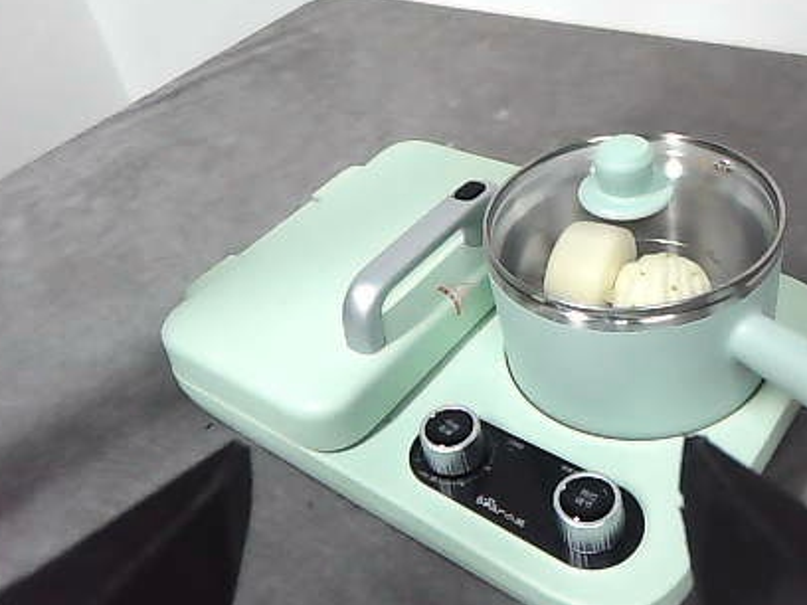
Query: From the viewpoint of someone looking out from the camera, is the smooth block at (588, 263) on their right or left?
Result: Right.
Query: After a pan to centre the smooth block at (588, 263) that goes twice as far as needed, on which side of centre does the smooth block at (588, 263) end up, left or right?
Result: Left.
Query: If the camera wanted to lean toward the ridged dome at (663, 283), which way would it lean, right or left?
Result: Right.
